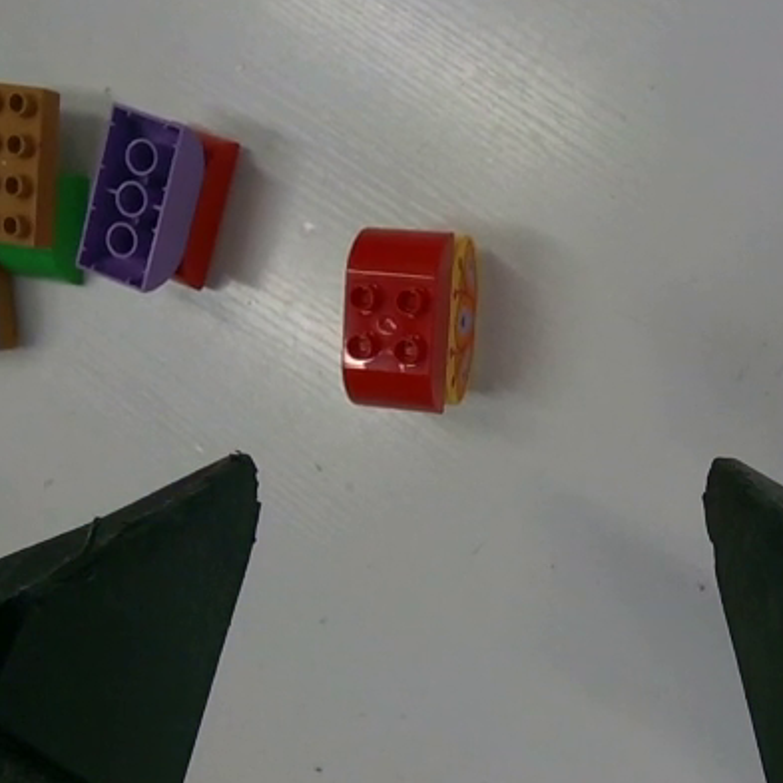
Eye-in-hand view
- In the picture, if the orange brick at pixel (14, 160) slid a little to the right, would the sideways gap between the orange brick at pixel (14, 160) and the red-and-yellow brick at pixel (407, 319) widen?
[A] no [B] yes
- [A]
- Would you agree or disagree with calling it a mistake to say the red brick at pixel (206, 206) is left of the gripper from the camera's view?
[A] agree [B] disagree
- [B]
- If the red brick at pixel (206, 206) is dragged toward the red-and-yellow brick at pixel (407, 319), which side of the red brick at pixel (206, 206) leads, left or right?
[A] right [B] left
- [A]
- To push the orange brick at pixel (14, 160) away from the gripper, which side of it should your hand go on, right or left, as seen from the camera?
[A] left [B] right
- [B]
